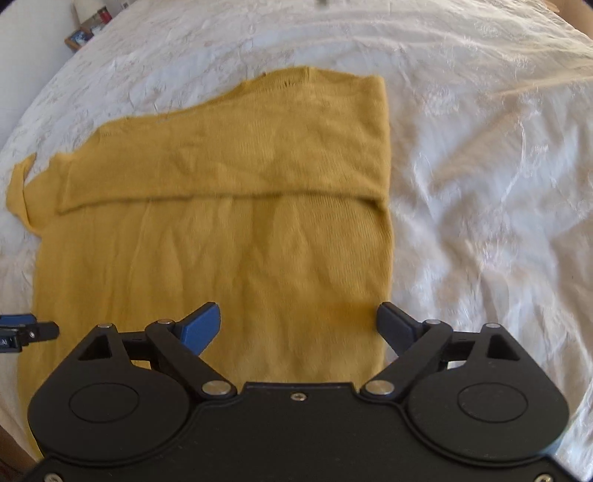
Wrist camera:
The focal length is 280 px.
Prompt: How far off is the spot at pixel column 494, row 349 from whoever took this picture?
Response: I'd estimate 0.072 metres.

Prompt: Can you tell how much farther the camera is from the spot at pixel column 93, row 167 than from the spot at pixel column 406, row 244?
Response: My estimate is 0.097 metres.

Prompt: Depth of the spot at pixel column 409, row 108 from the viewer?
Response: Estimated at 0.223 metres.

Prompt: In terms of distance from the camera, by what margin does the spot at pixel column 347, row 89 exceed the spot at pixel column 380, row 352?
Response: Estimated 0.098 metres.

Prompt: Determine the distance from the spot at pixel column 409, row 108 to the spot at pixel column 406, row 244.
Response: It's about 0.141 metres.

